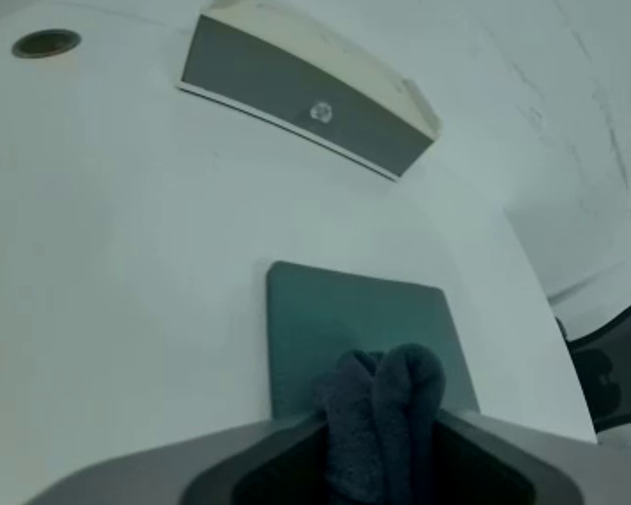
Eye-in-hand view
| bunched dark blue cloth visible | 1. |
